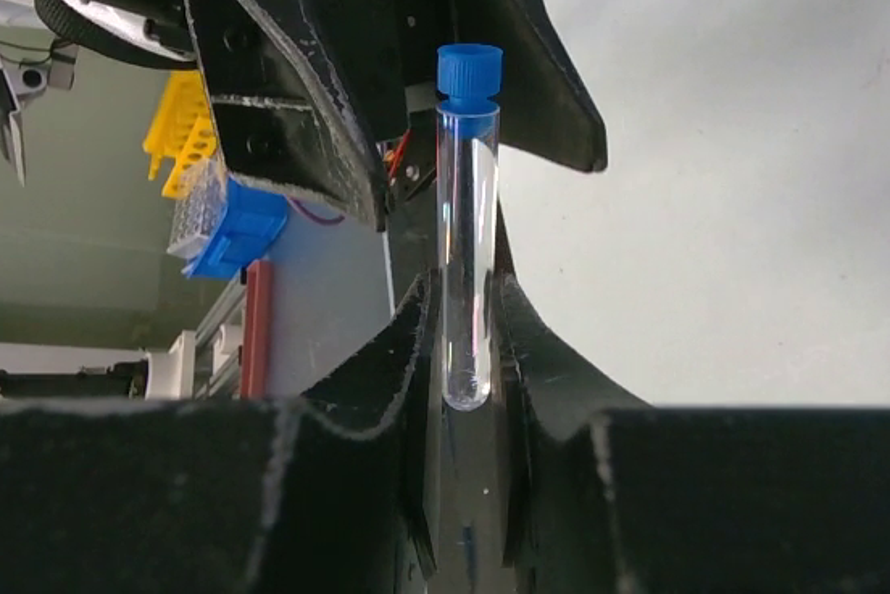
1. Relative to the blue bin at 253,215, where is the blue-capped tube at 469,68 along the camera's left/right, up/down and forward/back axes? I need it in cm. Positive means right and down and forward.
(29.8, -3.4, -73.1)
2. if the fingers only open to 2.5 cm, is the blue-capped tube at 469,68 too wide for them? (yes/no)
No.
